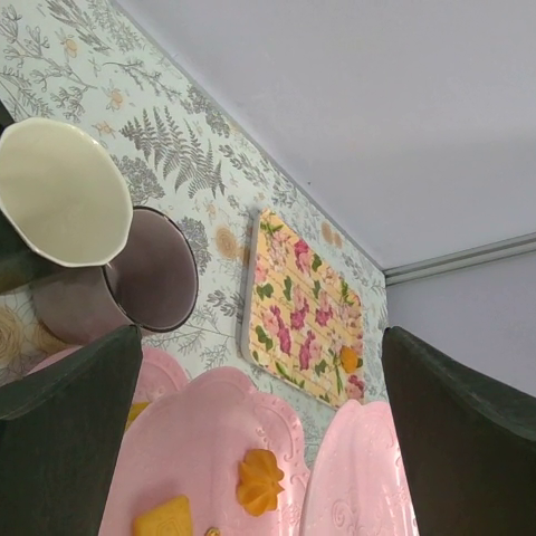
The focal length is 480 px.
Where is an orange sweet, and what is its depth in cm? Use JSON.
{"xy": [258, 471], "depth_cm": 32.1}
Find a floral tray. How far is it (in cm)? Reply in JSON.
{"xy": [304, 306], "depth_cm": 66.8}
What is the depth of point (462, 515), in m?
0.089
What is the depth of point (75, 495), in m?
0.098
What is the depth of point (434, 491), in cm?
10.3
